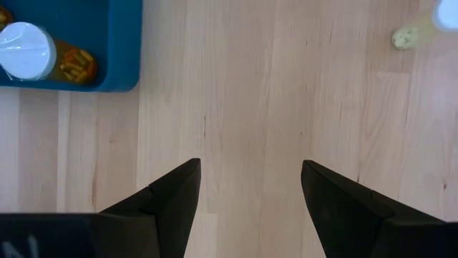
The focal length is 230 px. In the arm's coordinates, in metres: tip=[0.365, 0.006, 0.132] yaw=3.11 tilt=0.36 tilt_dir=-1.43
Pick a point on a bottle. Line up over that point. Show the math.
Bottle: pixel (438, 21)
Going straight down, the gripper lands at: (249, 150)
Gap right in the picture ≈ 0.145 m
Gap up in the picture ≈ 0.103 m
Picture right, in the arm's axes = (cos(yaw), sin(yaw)) = (cos(3.11), sin(3.11)) = (-1.000, 0.032)
Picture up, in the arm's axes = (-sin(yaw), cos(yaw)) = (-0.032, -1.000)
Move = gap right × picture right + gap up × picture up = 0.145 × (-1.000, 0.032) + 0.103 × (-0.032, -1.000) = (-0.148, -0.098) m
Target = tip + move = (0.365, 0.006) + (-0.148, -0.098) = (0.217, -0.092) m
Distance to move = √((-0.148)² + (-0.098)²) = 0.178 m
Lined up to begin with (within 0.02 m)? 0.178 ≥ 0.02, so no
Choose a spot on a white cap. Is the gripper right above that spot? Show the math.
White cap: pixel (27, 47)
Going straight down, the gripper lands at: (249, 150)
Gap right in the picture ≈ -0.179 m
Gap up in the picture ≈ 0.089 m
Picture right, in the arm's axes = (cos(yaw), sin(yaw)) = (cos(3.11), sin(3.11)) = (-1.000, 0.032)
Picture up, in the arm's axes = (-sin(yaw), cos(yaw)) = (-0.032, -1.000)
Move = gap right × picture right + gap up × picture up = -0.179 × (-1.000, 0.032) + 0.089 × (-0.032, -1.000) = (0.176, -0.095) m
Target = tip + move = (0.365, 0.006) + (0.176, -0.095) = (0.541, -0.089) m
Distance to move = √(0.176² + (-0.095)²) = 0.200 m
Lined up (within 0.02 m)? 0.200 ≥ 0.02, so no
